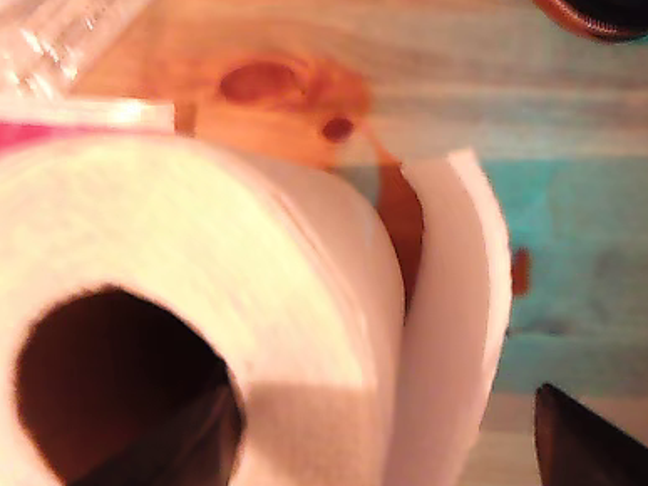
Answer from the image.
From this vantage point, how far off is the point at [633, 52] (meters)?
about 0.323 m
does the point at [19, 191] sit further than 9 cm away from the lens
yes
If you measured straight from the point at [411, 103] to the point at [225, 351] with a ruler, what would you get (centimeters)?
about 22.6 cm
